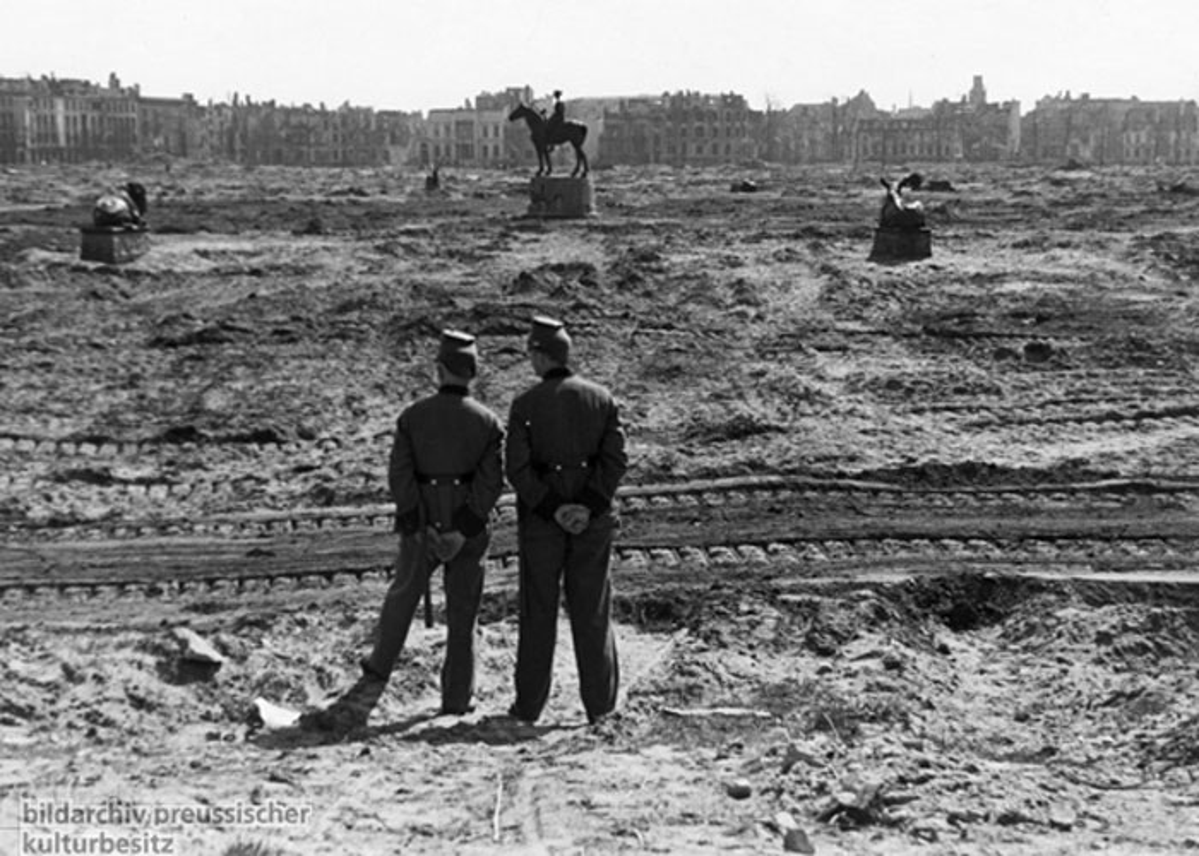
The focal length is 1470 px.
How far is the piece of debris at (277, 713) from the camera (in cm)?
680.1
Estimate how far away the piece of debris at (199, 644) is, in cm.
767.6
